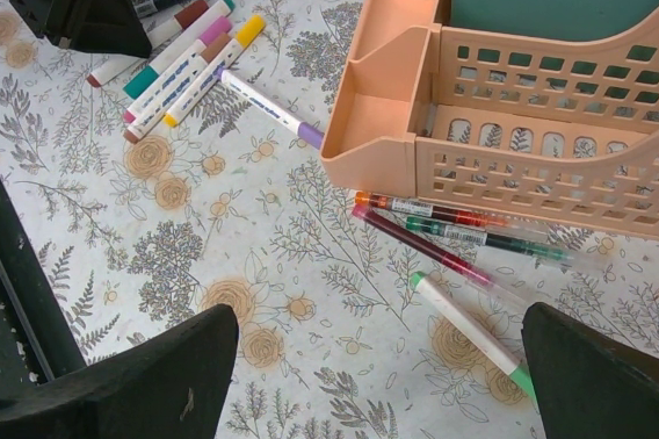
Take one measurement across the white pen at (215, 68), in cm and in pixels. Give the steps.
Physical size ≈ 12.2 cm
Edges: (167, 123), (261, 18)
Size in pixels = √((261 − 167)² + (123 − 18)²) = 141 px
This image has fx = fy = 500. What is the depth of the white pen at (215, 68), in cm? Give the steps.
Depth = focal length × physical size ÷ size in pixels = 500 × 12.2 ÷ 141 = 43.3 cm
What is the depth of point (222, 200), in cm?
39.1
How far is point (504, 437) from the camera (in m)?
0.33
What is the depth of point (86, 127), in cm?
42.1
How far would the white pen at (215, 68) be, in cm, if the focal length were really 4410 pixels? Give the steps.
Depth = focal length × physical size ÷ size in pixels = 4410 × 12.2 ÷ 141 = 381.6 cm
